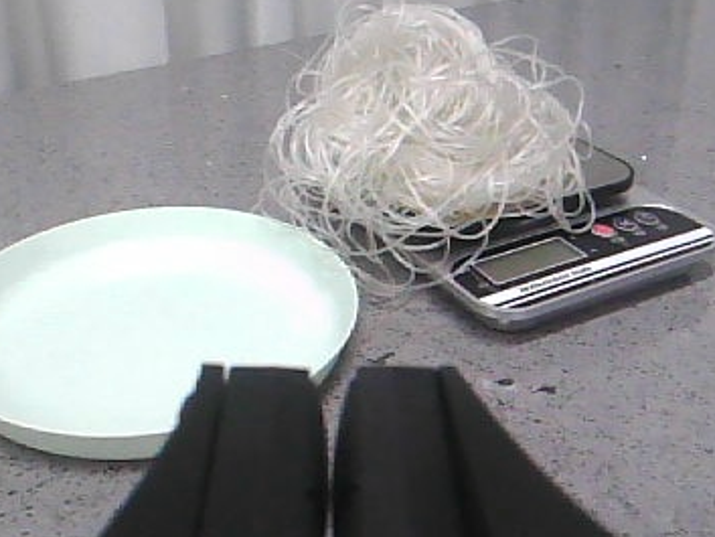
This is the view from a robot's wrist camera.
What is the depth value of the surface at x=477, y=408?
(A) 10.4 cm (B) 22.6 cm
A
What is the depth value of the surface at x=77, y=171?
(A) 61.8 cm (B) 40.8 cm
A
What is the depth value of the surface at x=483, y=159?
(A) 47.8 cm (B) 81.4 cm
A
